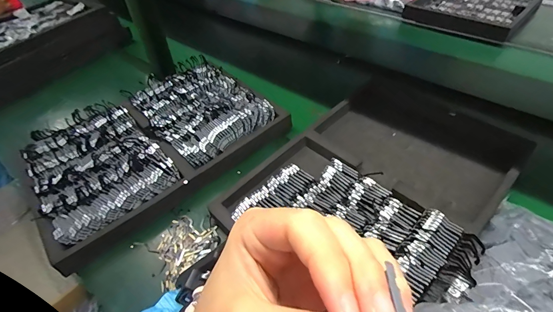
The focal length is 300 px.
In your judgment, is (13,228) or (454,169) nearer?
(454,169)

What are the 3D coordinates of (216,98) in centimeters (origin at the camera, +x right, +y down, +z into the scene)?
(-12.2, -11.6, 61.1)

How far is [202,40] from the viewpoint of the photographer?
3.577 feet

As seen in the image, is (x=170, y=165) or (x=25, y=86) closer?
(x=170, y=165)

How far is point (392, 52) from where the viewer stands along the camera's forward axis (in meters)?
1.37

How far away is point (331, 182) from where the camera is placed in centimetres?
45.2

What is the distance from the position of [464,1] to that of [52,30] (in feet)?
4.04

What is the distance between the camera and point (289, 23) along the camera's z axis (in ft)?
4.23

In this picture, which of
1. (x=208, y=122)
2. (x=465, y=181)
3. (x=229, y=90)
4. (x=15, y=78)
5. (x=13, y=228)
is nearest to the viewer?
(x=465, y=181)

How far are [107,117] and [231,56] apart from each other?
2.025 feet

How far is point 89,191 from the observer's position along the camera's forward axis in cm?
47.8

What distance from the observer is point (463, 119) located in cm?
53.2

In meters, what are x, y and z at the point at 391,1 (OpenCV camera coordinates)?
(0.375, -0.504, 0.989)

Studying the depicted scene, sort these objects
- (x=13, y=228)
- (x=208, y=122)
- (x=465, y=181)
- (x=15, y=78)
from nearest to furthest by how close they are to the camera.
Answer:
(x=465, y=181) → (x=208, y=122) → (x=15, y=78) → (x=13, y=228)

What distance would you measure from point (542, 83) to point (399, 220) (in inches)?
27.58

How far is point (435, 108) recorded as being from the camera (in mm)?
568

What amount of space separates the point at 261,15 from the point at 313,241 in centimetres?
142.1

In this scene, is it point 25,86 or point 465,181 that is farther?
point 25,86

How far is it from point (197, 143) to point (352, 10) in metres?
0.83

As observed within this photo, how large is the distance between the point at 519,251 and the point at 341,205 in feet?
0.67

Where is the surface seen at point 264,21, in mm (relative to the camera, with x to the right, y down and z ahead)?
(-54, -613, 1381)

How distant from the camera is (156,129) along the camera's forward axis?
562mm

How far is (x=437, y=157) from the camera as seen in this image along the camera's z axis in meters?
0.50
